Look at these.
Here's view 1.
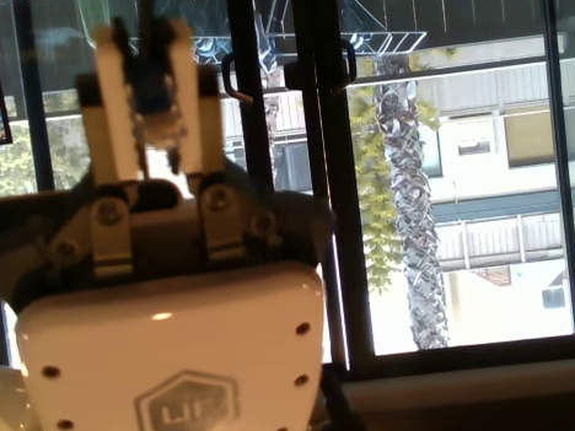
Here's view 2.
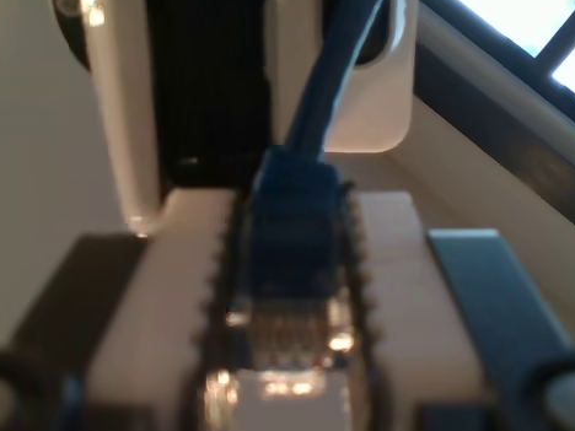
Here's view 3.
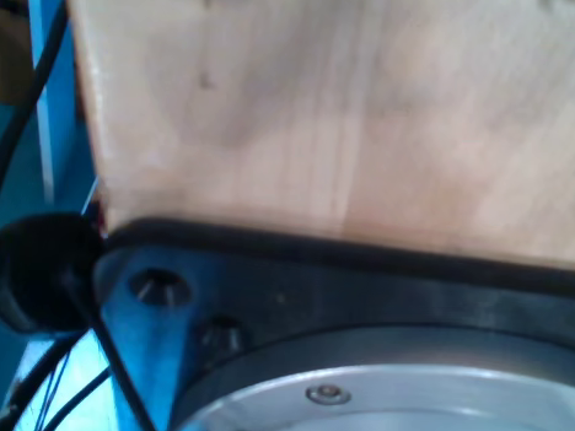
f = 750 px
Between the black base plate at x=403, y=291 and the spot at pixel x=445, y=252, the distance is 0.01 meters.
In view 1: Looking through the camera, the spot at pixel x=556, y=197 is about 2.58 meters away.
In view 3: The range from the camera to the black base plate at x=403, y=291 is 0.14 meters.
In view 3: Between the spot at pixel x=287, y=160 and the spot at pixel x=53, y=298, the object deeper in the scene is the spot at pixel x=53, y=298.
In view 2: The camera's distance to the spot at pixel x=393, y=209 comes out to 0.12 meters.
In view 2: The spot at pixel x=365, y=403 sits 0.08 meters from the camera.
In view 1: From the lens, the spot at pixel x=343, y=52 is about 2.46 meters away.
